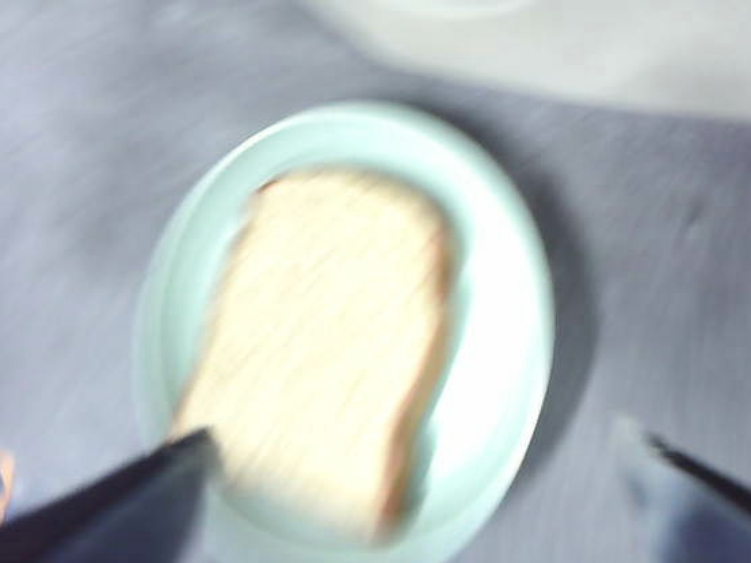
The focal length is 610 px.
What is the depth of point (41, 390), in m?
0.374
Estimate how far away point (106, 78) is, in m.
0.367
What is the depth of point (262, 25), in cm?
31.4
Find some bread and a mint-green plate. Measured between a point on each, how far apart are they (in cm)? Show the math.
Bread: at (312, 383), depth ≈ 25.8 cm
Mint-green plate: at (479, 426), depth ≈ 24.5 cm
Gap in the image plane ≈ 7.1 cm
Depth gap = 25.8 − 24.5 = 1.3 cm
Straight-line distance = √(gap in the image plane² + depth gap²) = √(7.1² + 1.3²) = 7.2 cm
